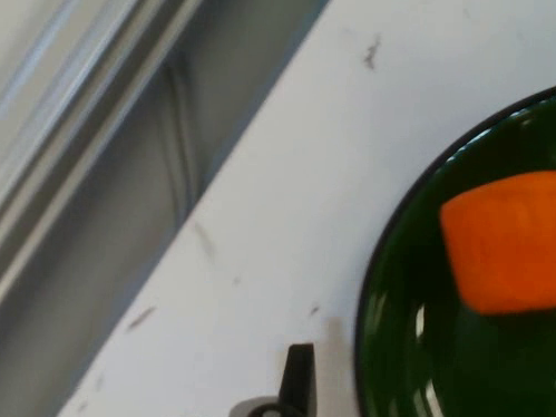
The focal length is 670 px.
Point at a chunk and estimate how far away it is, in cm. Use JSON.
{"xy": [524, 242], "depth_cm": 24.9}
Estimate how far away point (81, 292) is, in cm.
66.8
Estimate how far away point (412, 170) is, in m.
0.335
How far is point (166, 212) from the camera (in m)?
0.722
